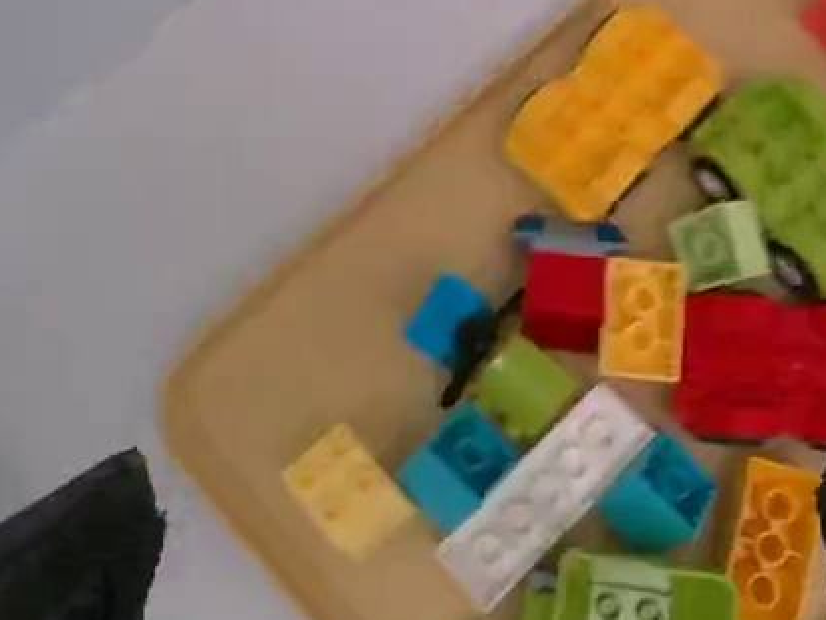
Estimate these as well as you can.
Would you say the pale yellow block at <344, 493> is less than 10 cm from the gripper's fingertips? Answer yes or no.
no
